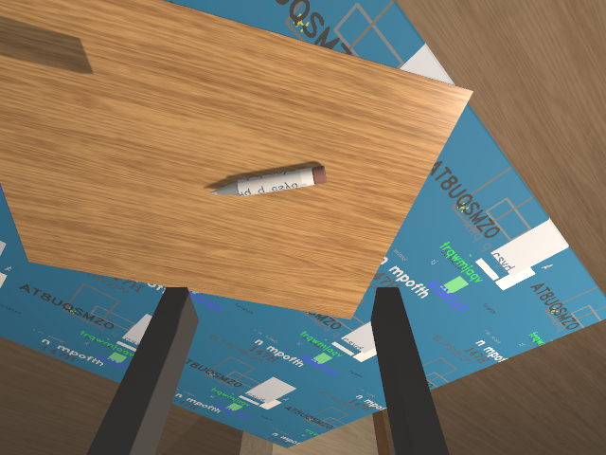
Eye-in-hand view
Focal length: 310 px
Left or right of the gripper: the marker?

left

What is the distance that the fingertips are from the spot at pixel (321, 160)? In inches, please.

8.0 inches

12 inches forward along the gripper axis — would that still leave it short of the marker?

no

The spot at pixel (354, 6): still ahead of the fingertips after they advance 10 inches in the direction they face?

no

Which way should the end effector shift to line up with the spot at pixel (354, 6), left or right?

right

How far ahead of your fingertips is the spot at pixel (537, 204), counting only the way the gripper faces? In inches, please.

7.8 inches

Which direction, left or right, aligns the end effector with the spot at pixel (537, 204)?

right

